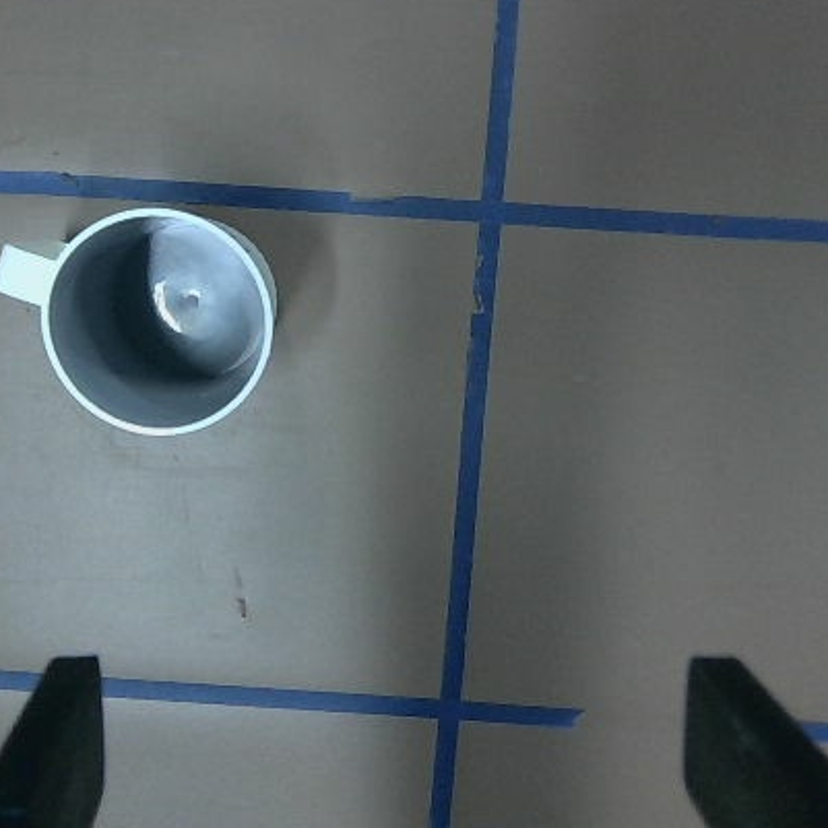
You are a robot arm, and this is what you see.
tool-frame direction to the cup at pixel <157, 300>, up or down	Up
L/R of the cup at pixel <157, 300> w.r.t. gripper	Left
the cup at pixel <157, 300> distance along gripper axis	0.286 meters
